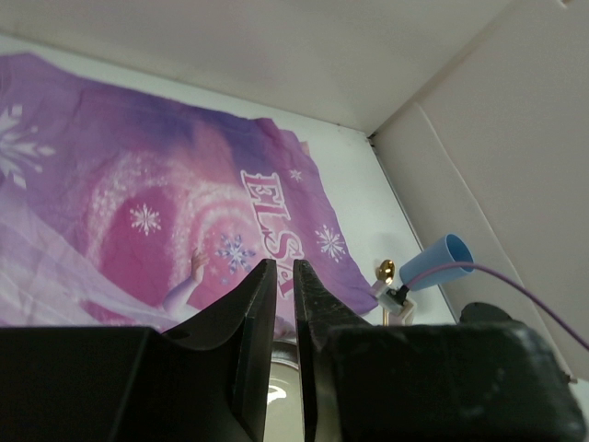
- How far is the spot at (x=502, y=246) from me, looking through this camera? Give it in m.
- About 0.784 m.
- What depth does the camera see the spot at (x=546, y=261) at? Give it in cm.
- Estimated at 71.9 cm.
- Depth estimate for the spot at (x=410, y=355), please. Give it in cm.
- I'd estimate 3.2 cm.
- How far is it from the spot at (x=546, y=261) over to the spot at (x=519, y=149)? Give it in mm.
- Somewhere around 237 mm.
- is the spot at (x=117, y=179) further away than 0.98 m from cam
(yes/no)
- No
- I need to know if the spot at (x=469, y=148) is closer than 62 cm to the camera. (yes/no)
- No
